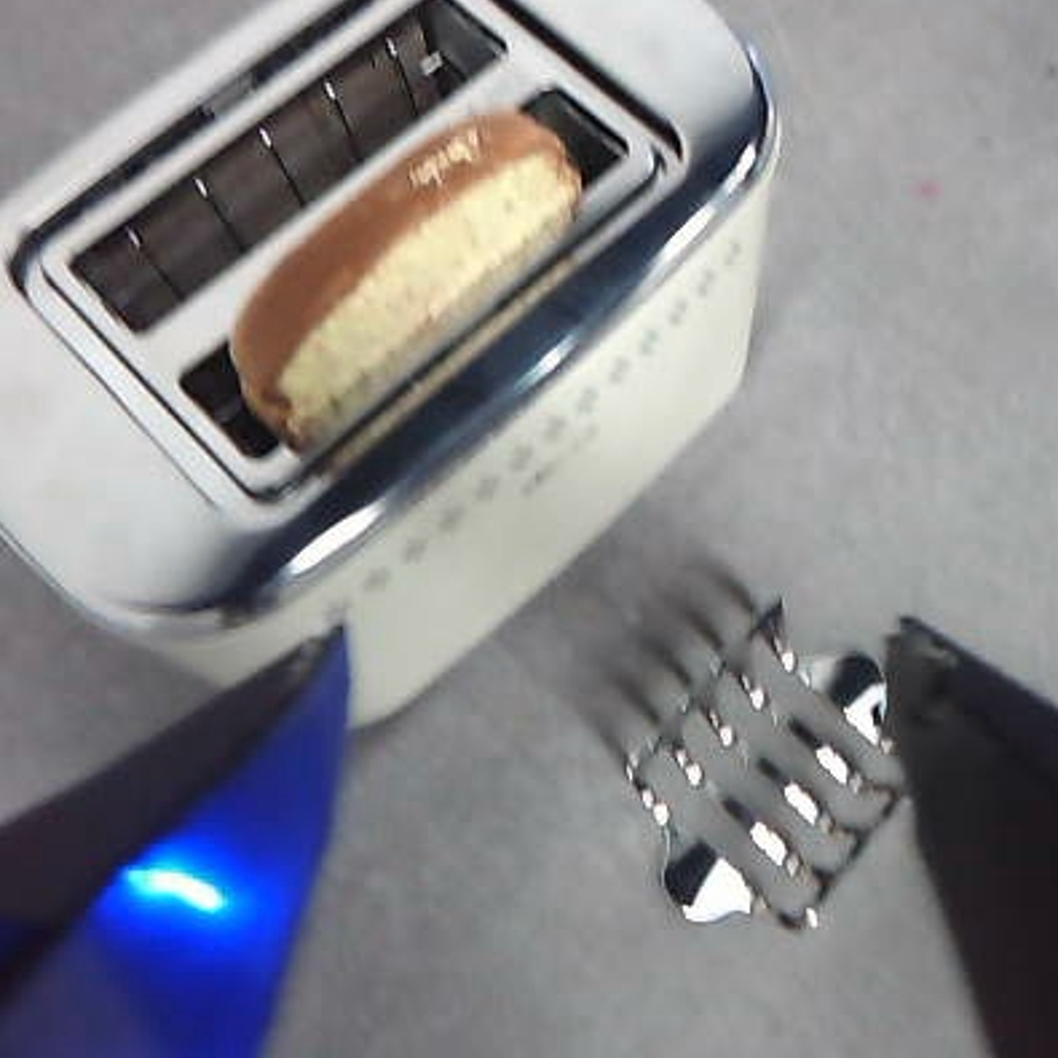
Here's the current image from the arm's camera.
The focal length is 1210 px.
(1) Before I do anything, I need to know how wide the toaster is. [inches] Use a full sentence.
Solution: Measured across, the toaster comes to 9.9 in.
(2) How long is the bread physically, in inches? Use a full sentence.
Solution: In the real world, the longest dimension of the bread is about 4.1 in.
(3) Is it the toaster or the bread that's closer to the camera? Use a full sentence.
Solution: Of the two, the toaster and the bread, the one nearest the camera is the bread.
